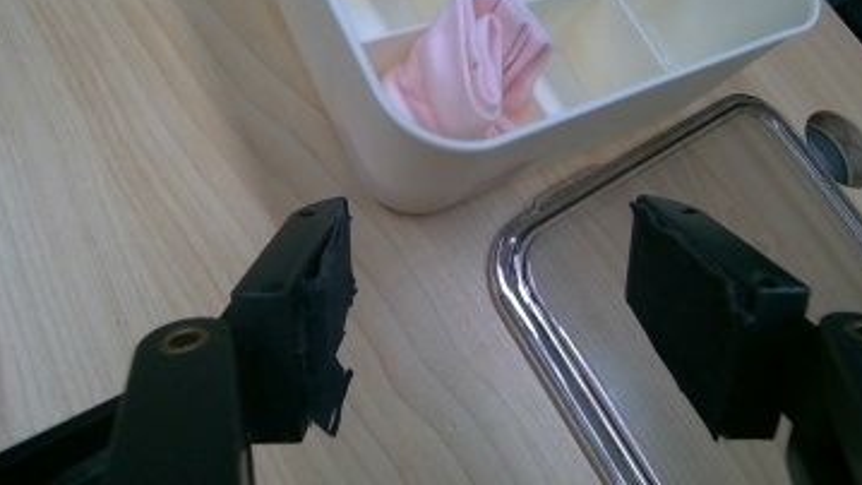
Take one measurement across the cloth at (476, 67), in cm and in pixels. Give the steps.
Actual size ≈ 4.4 cm
Edge pixels: (431, 29), (522, 107)
Size in the image = √((522 - 431)² + (107 - 29)²) = 120 px
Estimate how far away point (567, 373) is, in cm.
20.8
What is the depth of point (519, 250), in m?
0.219
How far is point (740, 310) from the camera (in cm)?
7.0
